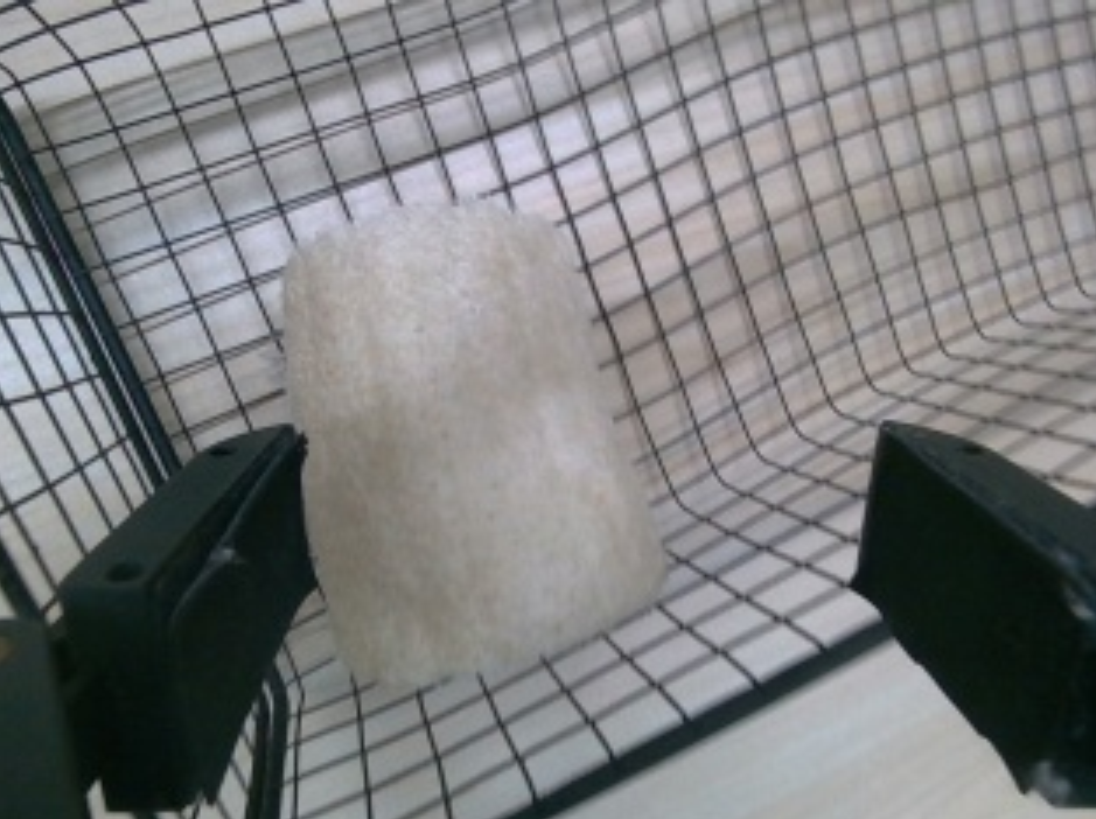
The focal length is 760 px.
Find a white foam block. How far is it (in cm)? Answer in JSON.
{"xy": [477, 516], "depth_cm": 12.3}
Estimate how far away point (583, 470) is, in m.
0.130
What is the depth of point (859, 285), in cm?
21.1
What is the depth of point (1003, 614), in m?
0.072
